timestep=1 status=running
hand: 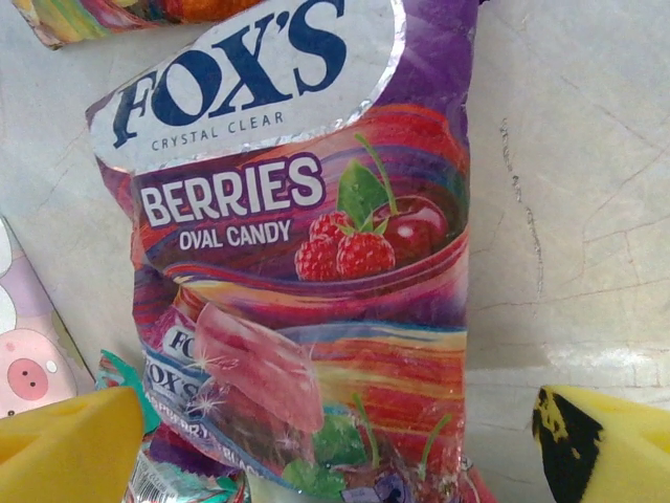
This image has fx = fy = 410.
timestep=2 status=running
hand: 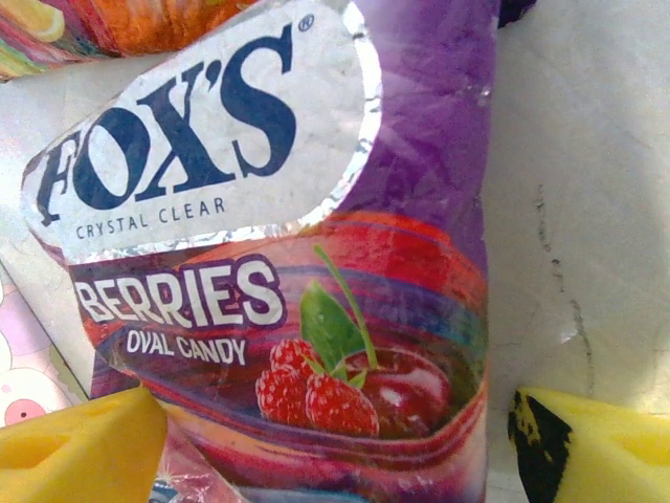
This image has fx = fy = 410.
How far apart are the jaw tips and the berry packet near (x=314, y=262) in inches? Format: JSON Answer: {"answer_in": 2.0}
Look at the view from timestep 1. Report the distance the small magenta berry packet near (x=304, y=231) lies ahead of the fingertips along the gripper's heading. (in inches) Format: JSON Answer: {"answer_in": 0.7}
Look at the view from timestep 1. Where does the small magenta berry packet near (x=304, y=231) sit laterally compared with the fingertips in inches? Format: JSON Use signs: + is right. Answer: {"right_in": -0.3}
